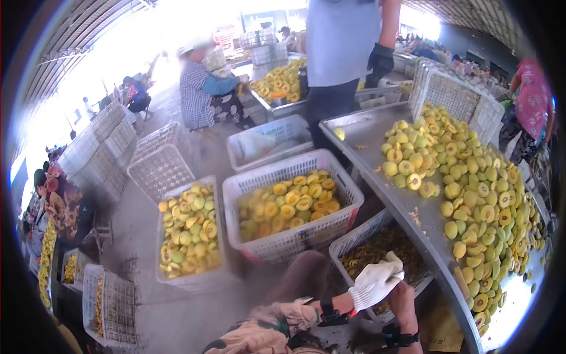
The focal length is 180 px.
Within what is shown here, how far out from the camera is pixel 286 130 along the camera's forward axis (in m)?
1.201

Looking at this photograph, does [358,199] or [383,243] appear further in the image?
[383,243]

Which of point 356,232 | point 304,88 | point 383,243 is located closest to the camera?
point 356,232

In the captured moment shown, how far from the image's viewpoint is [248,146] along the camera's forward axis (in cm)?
108.2

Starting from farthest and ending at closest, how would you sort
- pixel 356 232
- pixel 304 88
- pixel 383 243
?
pixel 304 88
pixel 383 243
pixel 356 232

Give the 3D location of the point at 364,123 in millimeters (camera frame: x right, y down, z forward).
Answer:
(367, -241, 783)

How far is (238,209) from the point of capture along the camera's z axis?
0.822 m

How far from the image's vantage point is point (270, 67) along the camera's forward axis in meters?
2.093

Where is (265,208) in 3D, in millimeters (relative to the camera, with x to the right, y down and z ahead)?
(-89, 139, 743)

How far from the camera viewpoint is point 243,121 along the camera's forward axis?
4.357 ft

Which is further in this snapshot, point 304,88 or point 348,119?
point 304,88

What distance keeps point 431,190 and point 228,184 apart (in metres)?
0.810

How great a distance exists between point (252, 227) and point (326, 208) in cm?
32.0

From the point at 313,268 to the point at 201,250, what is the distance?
424mm

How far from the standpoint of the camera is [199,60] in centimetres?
95.8

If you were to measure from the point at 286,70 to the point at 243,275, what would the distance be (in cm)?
125.2

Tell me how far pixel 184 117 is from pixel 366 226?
132.4 centimetres

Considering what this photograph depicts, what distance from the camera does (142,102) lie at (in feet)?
6.558

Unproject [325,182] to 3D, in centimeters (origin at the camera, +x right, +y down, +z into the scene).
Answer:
(18.4, 3.6, 85.4)

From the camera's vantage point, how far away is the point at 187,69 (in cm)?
94.5

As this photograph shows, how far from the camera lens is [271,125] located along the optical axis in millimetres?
1140

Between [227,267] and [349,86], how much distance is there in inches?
36.06
